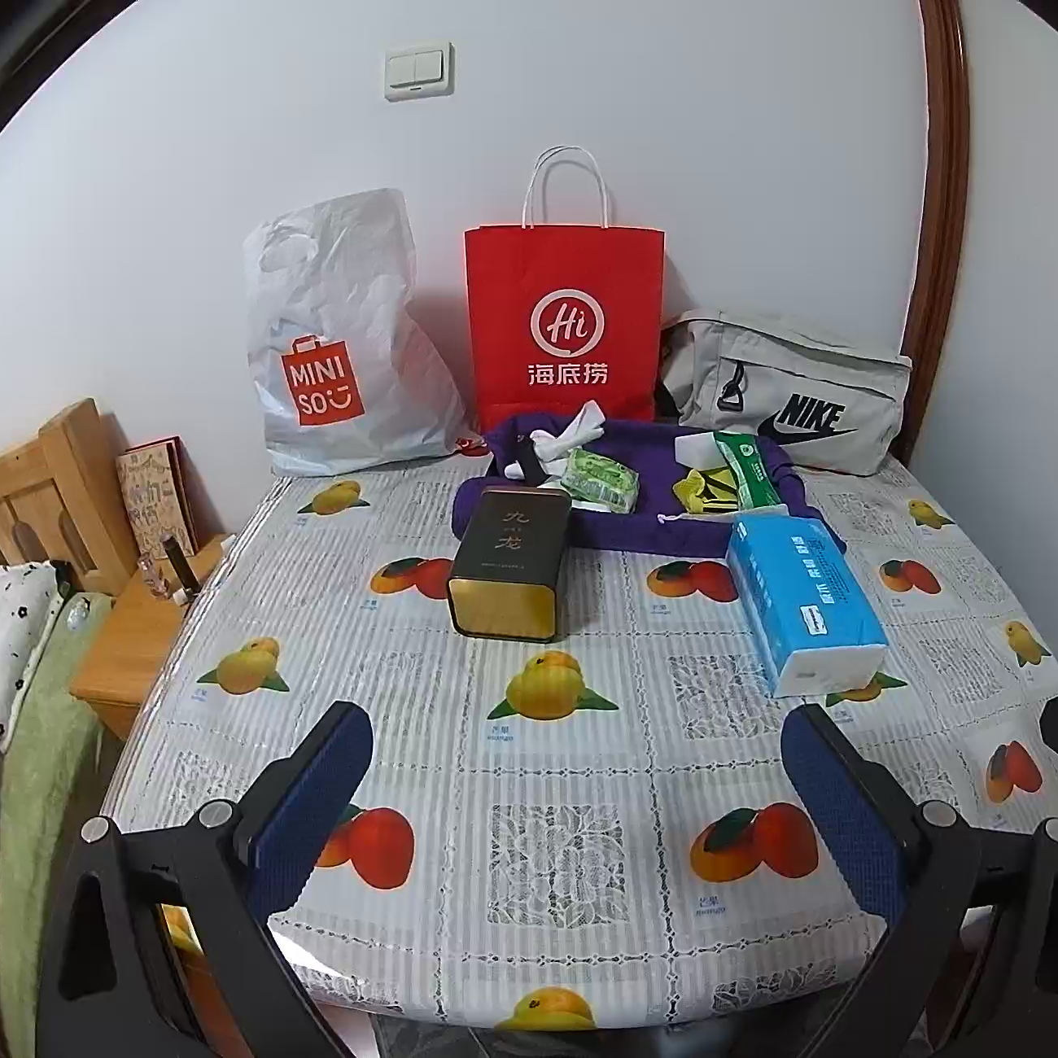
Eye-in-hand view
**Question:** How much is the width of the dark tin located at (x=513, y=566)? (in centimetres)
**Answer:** The dark tin located at (x=513, y=566): about 7.8 cm.

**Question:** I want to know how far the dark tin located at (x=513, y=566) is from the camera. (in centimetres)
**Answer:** Looks like 35.2 cm.

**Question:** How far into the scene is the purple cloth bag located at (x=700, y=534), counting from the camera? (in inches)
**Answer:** 17.7 in.

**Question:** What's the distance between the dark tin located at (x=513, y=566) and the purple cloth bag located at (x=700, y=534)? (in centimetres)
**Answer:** I get 18.8 cm.

